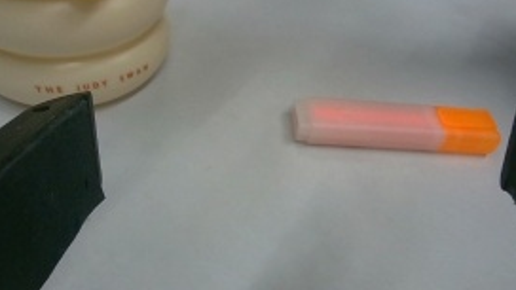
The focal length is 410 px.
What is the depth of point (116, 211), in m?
0.174
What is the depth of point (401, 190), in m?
0.207
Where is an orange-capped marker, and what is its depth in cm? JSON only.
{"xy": [332, 122], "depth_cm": 21.5}
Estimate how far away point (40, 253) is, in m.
0.070
